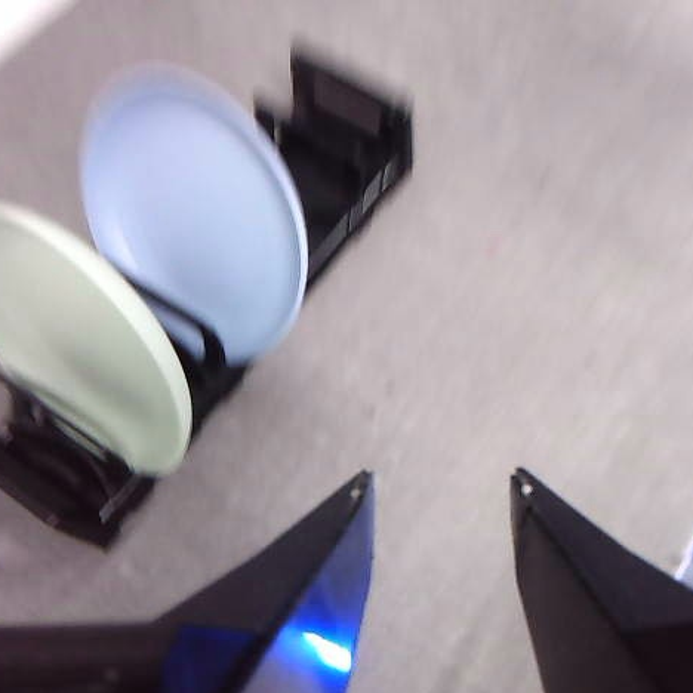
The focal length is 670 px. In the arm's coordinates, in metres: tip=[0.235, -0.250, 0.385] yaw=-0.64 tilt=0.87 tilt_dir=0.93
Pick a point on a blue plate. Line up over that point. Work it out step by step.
Blue plate: at (193, 224)
Going straight down, the gripper lands at: (450, 662)
Error right in the picture ≈ -0.182 m
Error up in the picture ≈ 0.283 m
Picture right, in the arm's axes = (cos(yaw), sin(yaw)) = (cos(-0.64), sin(-0.64)) = (0.802, -0.597)
Picture up, in the arm's axes = (-sin(yaw), cos(yaw)) = (0.597, 0.802)
Move = error right * picture right + error up * picture up = -0.182 * (0.802, -0.597) + 0.283 * (0.597, 0.802) = (0.023, 0.336) m
Target = tip + move = (0.235, -0.250) + (0.023, 0.336) = (0.258, 0.086) m
Length of the move = sqrt(0.023^2 + 0.336^2) = 0.337 m
Lined up before the move (within 0.02 m)? 0.337 >= 0.02, so no
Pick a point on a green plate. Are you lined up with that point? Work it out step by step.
Green plate: at (68, 335)
Going straight down, the gripper lands at: (450, 662)
Error right in the picture ≈ -0.262 m
Error up in the picture ≈ 0.203 m
Picture right, in the arm's axes = (cos(yaw), sin(yaw)) = (cos(-0.64), sin(-0.64)) = (0.802, -0.597)
Picture up, in the arm's axes = (-sin(yaw), cos(yaw)) = (0.597, 0.802)
Move = error right * picture right + error up * picture up = -0.262 * (0.802, -0.597) + 0.203 * (0.597, 0.802) = (-0.089, 0.319) m
Target = tip + move = (0.235, -0.250) + (-0.089, 0.319) = (0.146, 0.069) m
Length of the move = sqrt((-0.089)^2 + 0.319^2) = 0.331 m
Lined up (within 0.02 m)? 0.331 >= 0.02, so no
